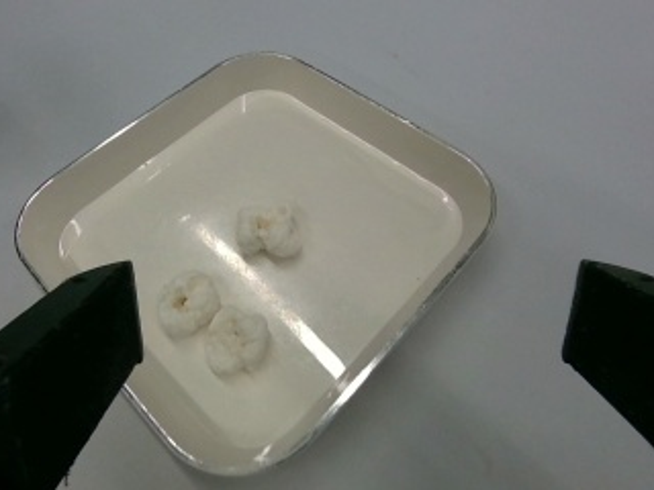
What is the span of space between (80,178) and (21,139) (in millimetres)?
64

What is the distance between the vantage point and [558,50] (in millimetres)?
243

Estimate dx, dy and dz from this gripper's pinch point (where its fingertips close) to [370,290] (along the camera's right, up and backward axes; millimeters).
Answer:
(12, -11, -57)

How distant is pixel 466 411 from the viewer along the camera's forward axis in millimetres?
149

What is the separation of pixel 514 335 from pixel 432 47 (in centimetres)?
16.6

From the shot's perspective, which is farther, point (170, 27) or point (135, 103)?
point (170, 27)

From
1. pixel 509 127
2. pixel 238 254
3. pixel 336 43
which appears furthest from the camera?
pixel 336 43

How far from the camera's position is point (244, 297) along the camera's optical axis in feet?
0.557

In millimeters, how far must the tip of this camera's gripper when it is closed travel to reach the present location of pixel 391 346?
42

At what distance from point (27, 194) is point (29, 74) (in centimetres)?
9.4

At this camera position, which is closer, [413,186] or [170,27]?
[413,186]

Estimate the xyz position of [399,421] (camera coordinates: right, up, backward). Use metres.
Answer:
(0.024, -0.059, -0.148)

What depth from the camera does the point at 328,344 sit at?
159mm

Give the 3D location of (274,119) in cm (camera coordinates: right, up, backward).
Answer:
(-2.6, 6.2, -22.0)

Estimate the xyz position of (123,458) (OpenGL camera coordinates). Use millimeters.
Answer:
(-67, -71, -143)

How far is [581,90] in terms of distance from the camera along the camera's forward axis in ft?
0.741

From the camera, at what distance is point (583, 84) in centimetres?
22.8

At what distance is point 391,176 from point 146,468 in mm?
147

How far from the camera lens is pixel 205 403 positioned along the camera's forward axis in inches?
5.90

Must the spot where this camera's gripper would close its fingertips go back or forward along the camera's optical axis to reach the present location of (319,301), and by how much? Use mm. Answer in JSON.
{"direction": "forward", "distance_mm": 55}

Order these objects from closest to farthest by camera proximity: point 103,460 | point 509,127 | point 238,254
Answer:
1. point 103,460
2. point 238,254
3. point 509,127

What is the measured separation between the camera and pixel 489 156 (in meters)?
0.205

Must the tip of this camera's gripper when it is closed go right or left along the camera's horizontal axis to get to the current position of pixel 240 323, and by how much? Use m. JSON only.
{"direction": "left", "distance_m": 0.035}

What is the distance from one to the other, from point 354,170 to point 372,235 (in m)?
0.036

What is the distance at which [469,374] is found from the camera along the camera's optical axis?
0.155 metres

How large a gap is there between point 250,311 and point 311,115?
106 mm
